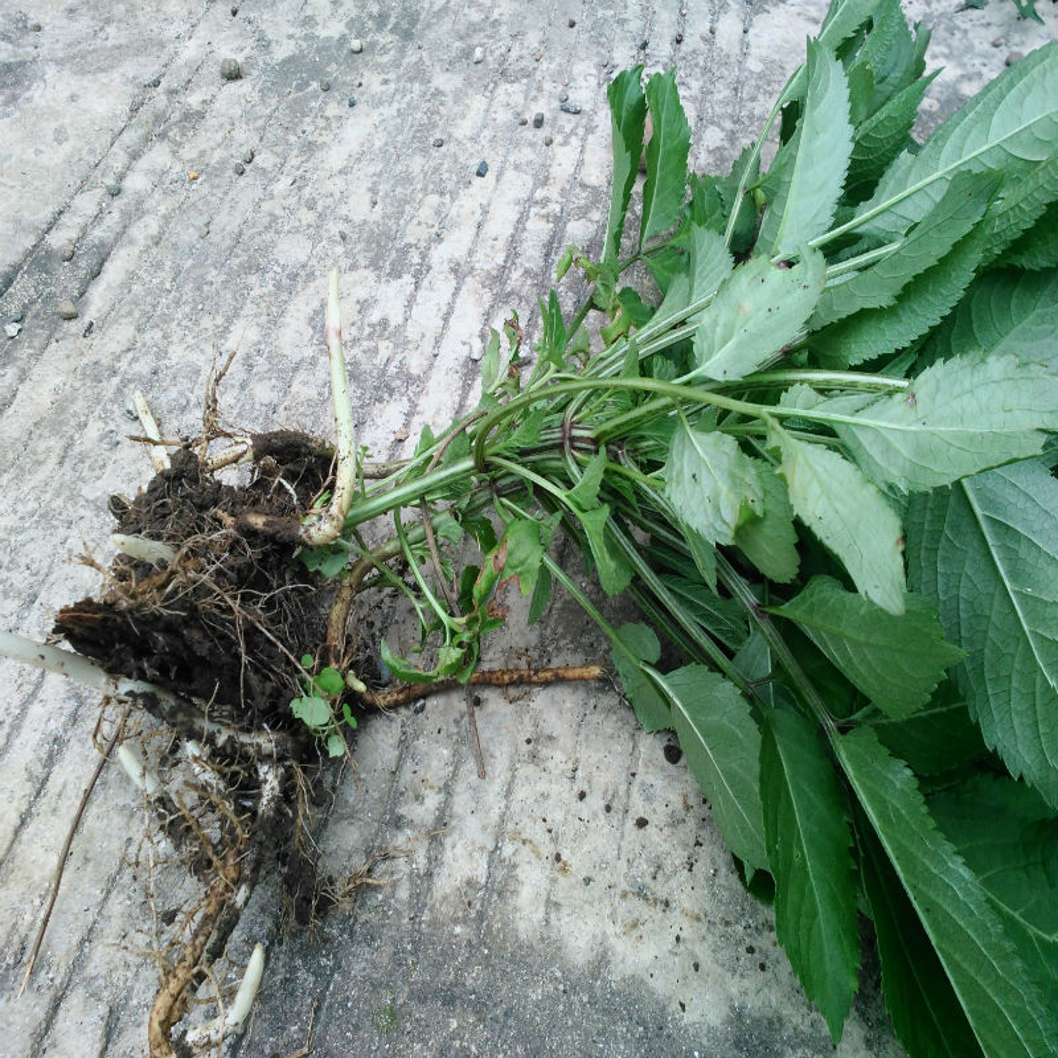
Across, is the dark soil bigger than 4 cm?
[a] Yes [b] No
Answer: [a] Yes
What is the length of the green leaf at <811, 864> at its widest or tallest, whichever is longer?
[a] 15.7 cm [b] 10.3 cm [c] 23.9 cm
Answer: [b] 10.3 cm
What does the white root at <341, 435> measure across? I need it in cm.
Answer: 0.6 cm
Camera distance of the dark soil?
[a] 82.0 cm [b] 42.0 cm [c] 159.7 cm
Answer: [b] 42.0 cm
Give me the longest visible dimension of the white root at <341, 435>.
[a] 76.0 cm [b] 38.0 cm [c] 19.0 cm [d] 9.5 cm
Answer: [d] 9.5 cm
